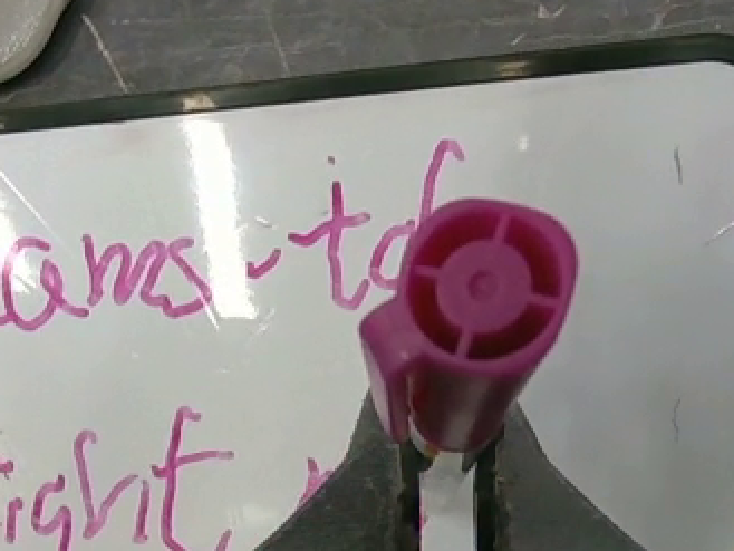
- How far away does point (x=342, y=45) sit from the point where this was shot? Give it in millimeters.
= 411
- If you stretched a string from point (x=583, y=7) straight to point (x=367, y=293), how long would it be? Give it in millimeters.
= 233
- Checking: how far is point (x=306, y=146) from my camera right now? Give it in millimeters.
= 201
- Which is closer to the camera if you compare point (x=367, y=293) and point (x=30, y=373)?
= point (x=367, y=293)
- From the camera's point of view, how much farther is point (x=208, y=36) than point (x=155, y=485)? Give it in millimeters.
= 205
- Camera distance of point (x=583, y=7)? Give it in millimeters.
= 378
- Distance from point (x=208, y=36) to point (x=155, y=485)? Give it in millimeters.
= 268
